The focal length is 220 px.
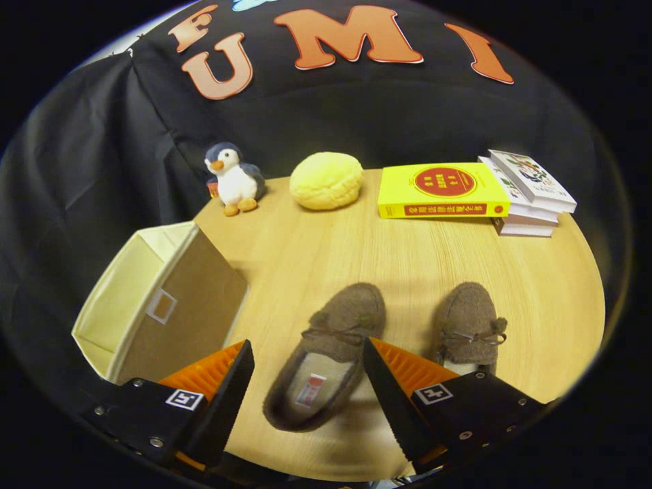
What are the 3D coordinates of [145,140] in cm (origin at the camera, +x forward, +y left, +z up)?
(62.7, 76.9, 54.4)

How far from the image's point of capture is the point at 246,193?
0.566 metres

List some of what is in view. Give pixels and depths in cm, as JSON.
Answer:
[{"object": "round yellow bun-shaped cushion", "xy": [326, 180], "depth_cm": 43.9}, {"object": "table", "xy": [341, 251], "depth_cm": 39.9}, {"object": "yellow book", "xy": [442, 190], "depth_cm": 37.7}, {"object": "plush penguin", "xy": [233, 178], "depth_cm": 53.7}]

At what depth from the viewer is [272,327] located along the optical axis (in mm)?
316

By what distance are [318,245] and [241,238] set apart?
20.6cm

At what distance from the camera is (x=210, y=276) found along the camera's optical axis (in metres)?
0.288

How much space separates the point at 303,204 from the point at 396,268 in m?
0.260

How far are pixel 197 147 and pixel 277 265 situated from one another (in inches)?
32.20

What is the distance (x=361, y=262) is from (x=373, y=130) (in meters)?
0.471

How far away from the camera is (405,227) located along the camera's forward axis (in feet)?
1.314

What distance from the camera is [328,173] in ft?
1.432

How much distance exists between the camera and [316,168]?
1.448 feet

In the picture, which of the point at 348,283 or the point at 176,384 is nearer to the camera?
the point at 176,384

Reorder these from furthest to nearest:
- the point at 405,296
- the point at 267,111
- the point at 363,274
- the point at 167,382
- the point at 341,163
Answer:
the point at 267,111 → the point at 341,163 → the point at 363,274 → the point at 405,296 → the point at 167,382

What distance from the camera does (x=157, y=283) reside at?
0.650ft

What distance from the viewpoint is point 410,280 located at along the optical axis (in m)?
0.321

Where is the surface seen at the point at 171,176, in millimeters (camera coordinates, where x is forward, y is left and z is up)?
(785, 683, 365)

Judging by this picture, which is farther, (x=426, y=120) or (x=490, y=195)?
(x=426, y=120)
